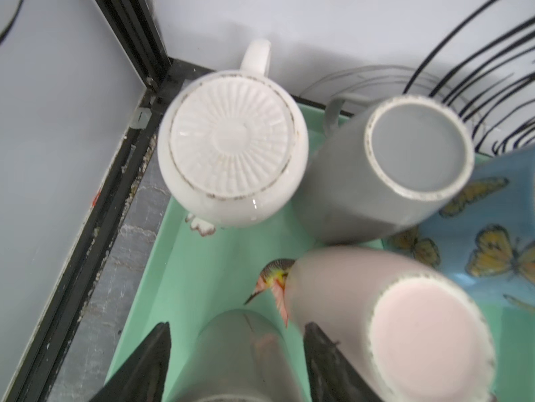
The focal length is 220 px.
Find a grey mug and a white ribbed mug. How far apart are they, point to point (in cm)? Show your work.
Grey mug: at (405, 166), depth ~ 10.7 cm
White ribbed mug: at (231, 153), depth ~ 12.7 cm
Gap across the image ~ 8.4 cm
Depth gap = 12.7 - 10.7 = 2.0 cm
Distance = sqrt(gap across the image**2 + depth gap**2) = sqrt(8.4**2 + 2.0**2) = 8.6 cm
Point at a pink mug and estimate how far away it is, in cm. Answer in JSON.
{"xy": [421, 334], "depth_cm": 9.2}
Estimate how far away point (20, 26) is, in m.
0.154
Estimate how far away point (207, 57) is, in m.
0.257
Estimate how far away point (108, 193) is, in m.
0.267
